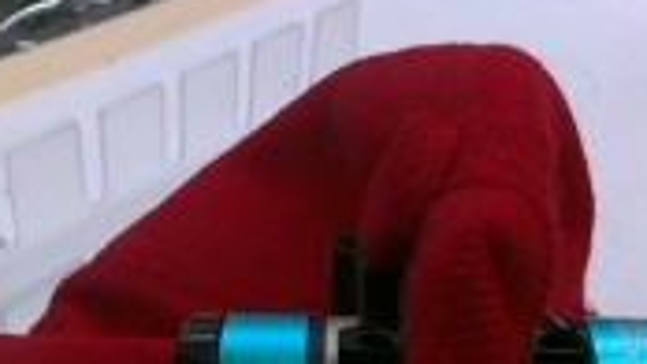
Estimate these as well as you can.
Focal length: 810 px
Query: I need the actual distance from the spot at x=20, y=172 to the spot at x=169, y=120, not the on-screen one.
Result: 2.5 inches
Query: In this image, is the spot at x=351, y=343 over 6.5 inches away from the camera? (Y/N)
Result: N
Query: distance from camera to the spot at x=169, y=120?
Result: 12.9 inches
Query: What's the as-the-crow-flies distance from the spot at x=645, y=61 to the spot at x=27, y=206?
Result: 14.6 inches
